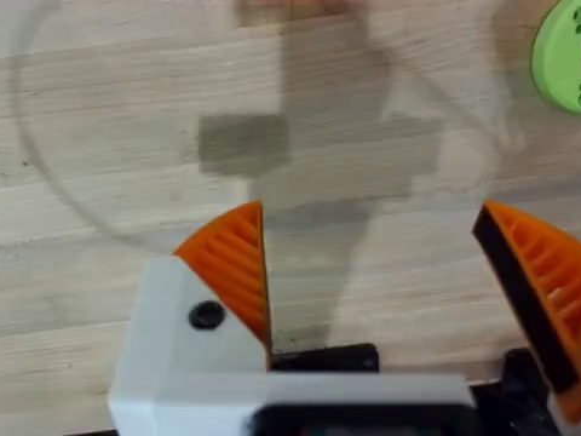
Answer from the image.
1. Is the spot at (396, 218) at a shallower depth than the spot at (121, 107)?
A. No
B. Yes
A
